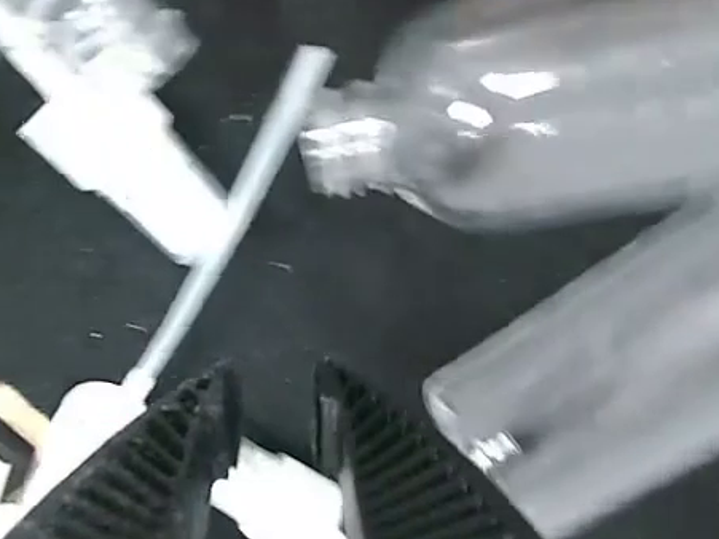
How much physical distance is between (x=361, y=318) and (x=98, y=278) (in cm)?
6.1

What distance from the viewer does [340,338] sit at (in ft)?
0.562

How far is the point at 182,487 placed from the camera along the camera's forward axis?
0.324 ft

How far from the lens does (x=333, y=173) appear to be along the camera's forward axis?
0.449 ft

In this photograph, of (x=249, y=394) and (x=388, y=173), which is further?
(x=249, y=394)

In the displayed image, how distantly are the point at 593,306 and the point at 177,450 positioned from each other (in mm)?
99

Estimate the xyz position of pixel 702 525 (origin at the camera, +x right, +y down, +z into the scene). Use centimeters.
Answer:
(9.3, 7.0, 20.5)

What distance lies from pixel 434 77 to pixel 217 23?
4.7 cm

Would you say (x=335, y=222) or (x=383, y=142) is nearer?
(x=383, y=142)

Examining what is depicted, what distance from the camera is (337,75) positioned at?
148 millimetres

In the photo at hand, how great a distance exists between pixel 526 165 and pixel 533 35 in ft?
0.070

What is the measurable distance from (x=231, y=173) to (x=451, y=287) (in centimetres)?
5.7

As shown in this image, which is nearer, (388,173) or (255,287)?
(388,173)

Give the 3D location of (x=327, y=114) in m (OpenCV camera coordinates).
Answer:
(-0.006, -0.029, 0.136)

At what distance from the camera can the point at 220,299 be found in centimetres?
16.5

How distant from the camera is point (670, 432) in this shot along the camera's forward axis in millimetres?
155

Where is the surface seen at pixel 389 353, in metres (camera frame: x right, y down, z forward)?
(0.007, 0.020, 0.174)

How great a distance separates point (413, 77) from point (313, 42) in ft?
0.090

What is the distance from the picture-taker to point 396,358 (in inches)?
6.89

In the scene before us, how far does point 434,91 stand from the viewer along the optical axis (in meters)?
0.125

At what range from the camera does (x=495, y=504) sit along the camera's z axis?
99 millimetres
